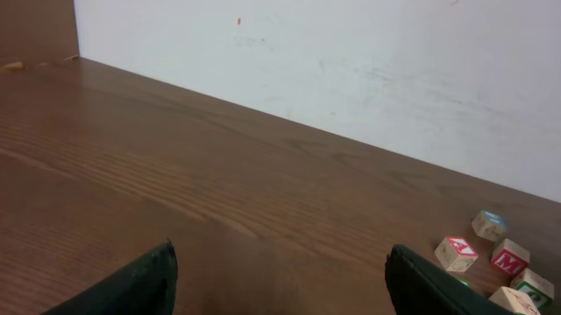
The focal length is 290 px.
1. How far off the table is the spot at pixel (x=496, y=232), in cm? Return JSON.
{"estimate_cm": 1.6}
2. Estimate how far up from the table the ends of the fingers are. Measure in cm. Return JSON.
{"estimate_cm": 16.6}
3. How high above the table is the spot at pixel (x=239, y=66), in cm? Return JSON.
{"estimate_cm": 8.0}
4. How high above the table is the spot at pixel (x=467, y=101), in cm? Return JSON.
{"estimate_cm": 14.1}
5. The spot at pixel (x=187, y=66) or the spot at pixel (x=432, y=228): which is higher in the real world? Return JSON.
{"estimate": "spot at pixel (x=187, y=66)"}
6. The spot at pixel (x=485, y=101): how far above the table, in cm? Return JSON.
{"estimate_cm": 15.0}
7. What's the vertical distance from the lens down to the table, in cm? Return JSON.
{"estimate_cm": 24.3}
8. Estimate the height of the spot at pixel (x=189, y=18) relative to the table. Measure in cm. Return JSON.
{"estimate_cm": 14.2}
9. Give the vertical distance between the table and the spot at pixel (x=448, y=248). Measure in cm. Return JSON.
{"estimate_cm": 2.2}
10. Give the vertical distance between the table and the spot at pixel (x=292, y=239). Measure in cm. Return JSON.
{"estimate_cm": 0.0}
